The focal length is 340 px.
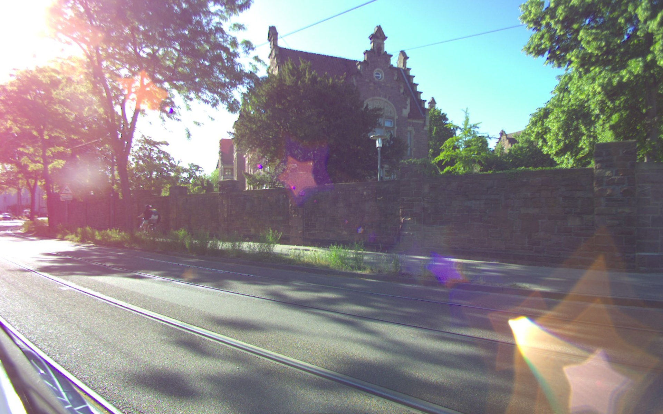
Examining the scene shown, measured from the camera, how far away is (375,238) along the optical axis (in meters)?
11.3

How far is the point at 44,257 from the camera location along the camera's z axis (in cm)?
1202

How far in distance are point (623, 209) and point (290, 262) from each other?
771 centimetres

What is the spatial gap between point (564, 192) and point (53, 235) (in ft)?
88.7

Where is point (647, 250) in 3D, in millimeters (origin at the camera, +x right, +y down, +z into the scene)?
(6734, 917, 7231)

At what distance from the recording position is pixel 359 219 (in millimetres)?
11680

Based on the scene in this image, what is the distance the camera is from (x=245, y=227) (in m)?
15.5

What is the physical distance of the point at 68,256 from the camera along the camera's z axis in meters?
12.6

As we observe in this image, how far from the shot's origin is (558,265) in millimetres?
8085

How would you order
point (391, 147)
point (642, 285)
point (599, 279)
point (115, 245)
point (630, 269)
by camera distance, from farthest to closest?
point (391, 147), point (115, 245), point (630, 269), point (599, 279), point (642, 285)

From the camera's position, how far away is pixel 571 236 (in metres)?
8.03

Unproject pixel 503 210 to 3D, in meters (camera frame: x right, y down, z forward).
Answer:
(4.60, 0.12, 8.94)

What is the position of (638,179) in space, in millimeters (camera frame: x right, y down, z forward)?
(6564, -528, 7241)

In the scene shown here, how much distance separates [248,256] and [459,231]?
20.4 ft

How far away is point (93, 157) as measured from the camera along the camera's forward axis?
3668 cm

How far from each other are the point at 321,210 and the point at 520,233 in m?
6.50

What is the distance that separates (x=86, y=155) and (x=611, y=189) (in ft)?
140

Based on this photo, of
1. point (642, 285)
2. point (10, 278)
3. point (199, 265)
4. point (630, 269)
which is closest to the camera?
point (642, 285)

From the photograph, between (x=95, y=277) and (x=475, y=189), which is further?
(x=475, y=189)

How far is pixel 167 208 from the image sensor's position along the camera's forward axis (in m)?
19.9

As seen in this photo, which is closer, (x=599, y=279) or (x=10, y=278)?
(x=599, y=279)

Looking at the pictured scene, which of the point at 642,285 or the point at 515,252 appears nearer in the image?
the point at 642,285

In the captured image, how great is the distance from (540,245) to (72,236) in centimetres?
2263
